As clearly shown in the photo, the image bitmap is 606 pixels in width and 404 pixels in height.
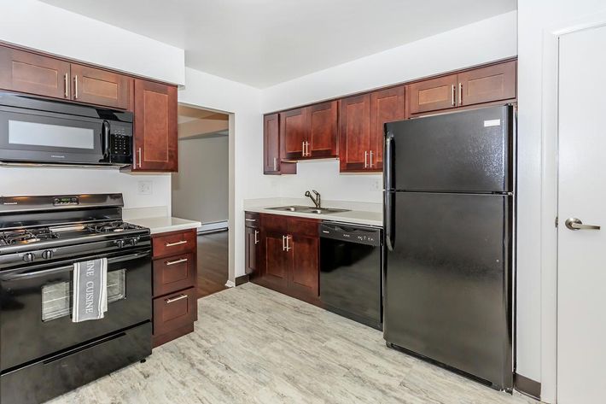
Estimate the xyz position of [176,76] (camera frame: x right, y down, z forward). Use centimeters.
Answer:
(-117, -115, 286)

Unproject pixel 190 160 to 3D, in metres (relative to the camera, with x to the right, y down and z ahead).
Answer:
(-2.62, -0.98, 7.27)

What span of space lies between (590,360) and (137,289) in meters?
2.85

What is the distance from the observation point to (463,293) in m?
2.04

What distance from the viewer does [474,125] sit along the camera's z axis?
6.50 feet

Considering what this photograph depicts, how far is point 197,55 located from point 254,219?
1859 millimetres

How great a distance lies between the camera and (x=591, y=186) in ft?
5.70

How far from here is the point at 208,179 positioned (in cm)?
747

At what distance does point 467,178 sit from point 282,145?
241cm

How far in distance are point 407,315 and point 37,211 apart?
2.82m

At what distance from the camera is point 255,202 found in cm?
410

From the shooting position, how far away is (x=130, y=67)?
8.39 feet

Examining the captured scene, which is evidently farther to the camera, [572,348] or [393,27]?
[393,27]

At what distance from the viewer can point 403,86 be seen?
281 cm

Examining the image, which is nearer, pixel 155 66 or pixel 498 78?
pixel 498 78

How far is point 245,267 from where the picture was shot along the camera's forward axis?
13.0 feet

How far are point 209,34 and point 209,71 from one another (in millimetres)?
888

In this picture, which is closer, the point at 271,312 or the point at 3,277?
the point at 3,277

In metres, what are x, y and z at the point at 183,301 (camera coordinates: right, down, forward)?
(-0.99, 0.83, 2.59)

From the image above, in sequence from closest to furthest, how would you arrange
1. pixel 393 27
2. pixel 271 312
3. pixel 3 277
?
1. pixel 3 277
2. pixel 393 27
3. pixel 271 312

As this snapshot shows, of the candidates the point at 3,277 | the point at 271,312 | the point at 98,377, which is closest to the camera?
the point at 3,277

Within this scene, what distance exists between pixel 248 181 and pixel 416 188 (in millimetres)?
2361

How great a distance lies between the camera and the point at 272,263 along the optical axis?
364cm
